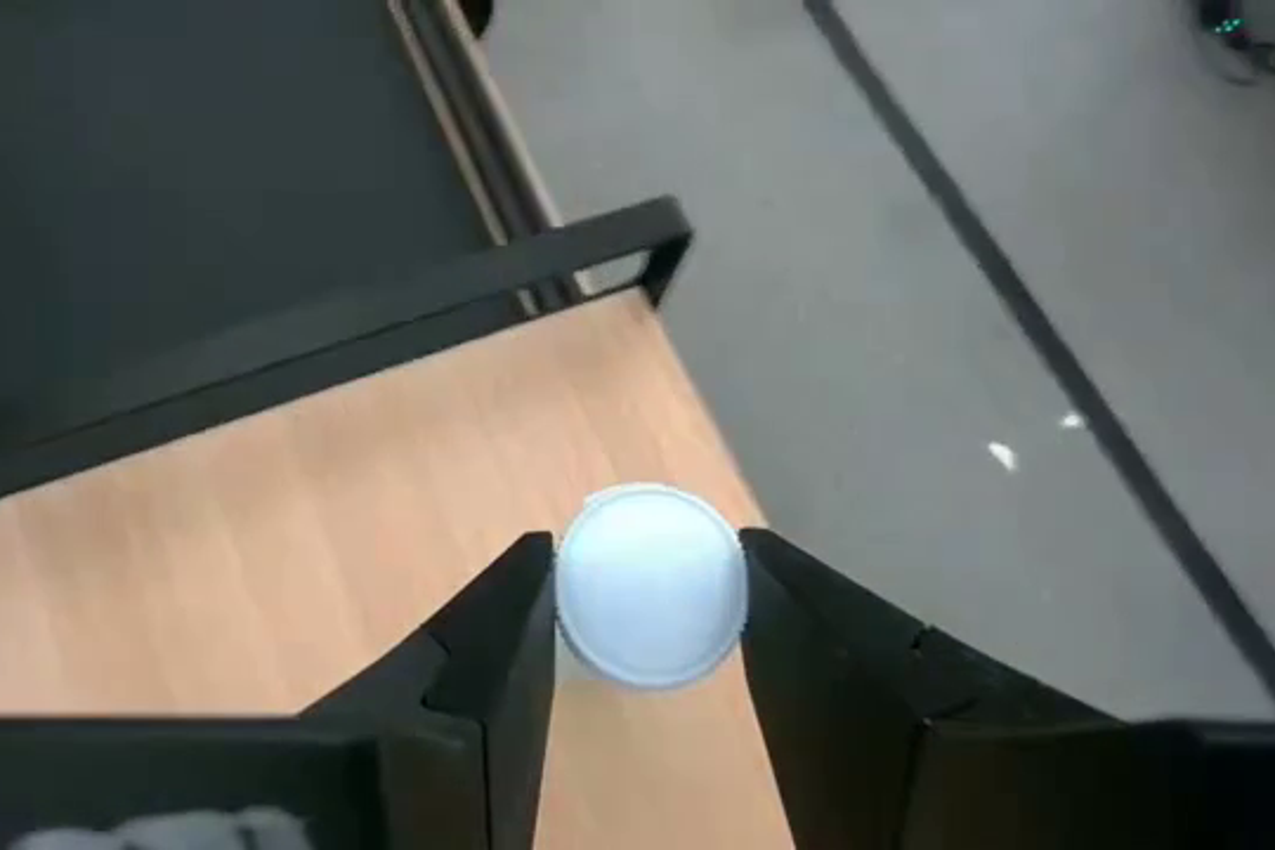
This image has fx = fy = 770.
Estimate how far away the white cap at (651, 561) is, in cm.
10.1
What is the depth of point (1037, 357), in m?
1.464
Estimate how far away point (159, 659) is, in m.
0.152
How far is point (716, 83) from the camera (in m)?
1.619
